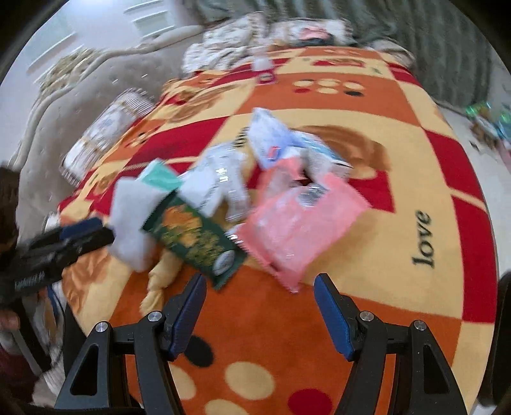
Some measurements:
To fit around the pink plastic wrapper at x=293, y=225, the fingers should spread 56 millimeters.
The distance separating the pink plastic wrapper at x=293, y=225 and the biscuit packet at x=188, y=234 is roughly 88 millimeters.
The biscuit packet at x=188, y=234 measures 42 millimeters across.
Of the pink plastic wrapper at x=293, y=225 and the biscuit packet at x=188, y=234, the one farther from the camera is the biscuit packet.
